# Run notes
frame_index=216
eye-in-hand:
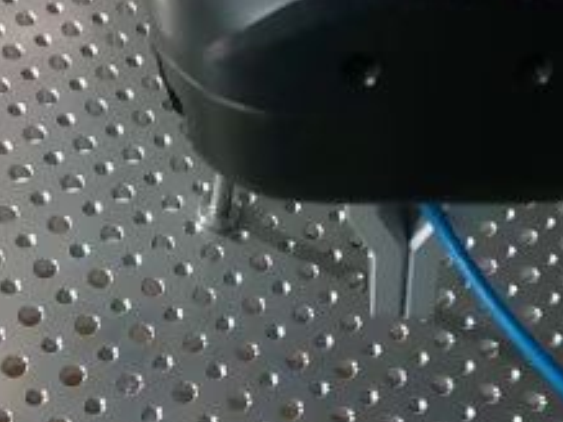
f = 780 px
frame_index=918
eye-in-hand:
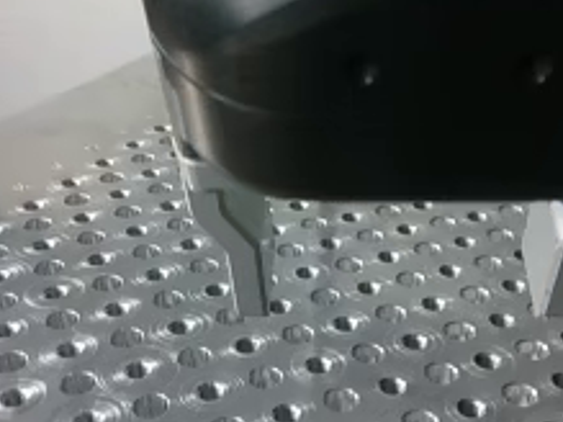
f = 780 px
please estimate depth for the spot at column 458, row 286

Approximately 23.1 centimeters.

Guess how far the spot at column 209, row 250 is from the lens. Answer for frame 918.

Looks like 24.9 centimeters.

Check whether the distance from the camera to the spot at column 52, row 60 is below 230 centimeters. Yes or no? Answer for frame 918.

yes

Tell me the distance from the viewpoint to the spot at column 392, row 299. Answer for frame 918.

22.5 centimeters from the camera.

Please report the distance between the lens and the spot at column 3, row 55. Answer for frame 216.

35.7 centimeters.

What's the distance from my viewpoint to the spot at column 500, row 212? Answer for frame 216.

Somewhere near 35.6 centimeters.

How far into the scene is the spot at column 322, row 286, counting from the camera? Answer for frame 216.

32.0 centimeters or so.

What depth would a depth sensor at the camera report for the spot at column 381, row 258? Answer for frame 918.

The camera is 24.9 centimeters from the spot at column 381, row 258.

